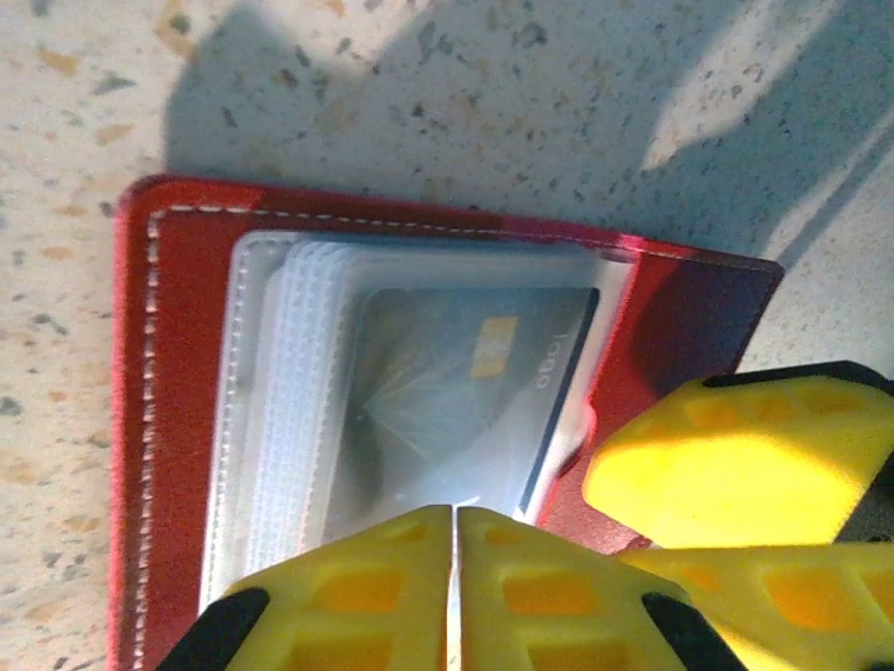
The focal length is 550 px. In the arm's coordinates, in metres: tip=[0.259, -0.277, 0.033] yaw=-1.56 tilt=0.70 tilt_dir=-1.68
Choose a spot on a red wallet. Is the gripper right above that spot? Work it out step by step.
Red wallet: pixel (169, 421)
Going straight down, the gripper lands at: (426, 506)
Gap right in the picture ~ -0.034 m
Gap up in the picture ~ 0.032 m
Picture right, in the arm's axes = (cos(yaw), sin(yaw)) = (cos(-1.56), sin(-1.56)) = (0.011, -1.000)
Picture up, in the arm's axes = (-sin(yaw), cos(yaw)) = (1.000, 0.011)
Move = gap right * picture right + gap up * picture up = -0.034 * (0.011, -1.000) + 0.032 * (1.000, 0.011) = (0.032, 0.034) m
Goal = tip + move = (0.259, -0.277) + (0.032, 0.034) = (0.291, -0.243) m
Distance to move = sqrt(0.032**2 + 0.034**2) = 0.047 m
Lined up (within 0.02 m)? 0.047 >= 0.02, so no
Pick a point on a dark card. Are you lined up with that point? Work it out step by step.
Dark card: pixel (461, 399)
Going straight down, the gripper lands at: (426, 506)
Gap right in the picture ~ 0.008 m
Gap up in the picture ~ 0.021 m
Picture right, in the arm's axes = (cos(yaw), sin(yaw)) = (cos(-1.56), sin(-1.56)) = (0.011, -1.000)
Picture up, in the arm's axes = (-sin(yaw), cos(yaw)) = (1.000, 0.011)
Move = gap right * picture right + gap up * picture up = 0.008 * (0.011, -1.000) + 0.021 * (1.000, 0.011) = (0.021, -0.008) m
Goal = tip + move = (0.259, -0.277) + (0.021, -0.008) = (0.280, -0.285) m
Distance to move = sqrt(0.021**2 + (-0.008)**2) = 0.022 m
Lined up (within 0.02 m)? 0.022 >= 0.02, so no
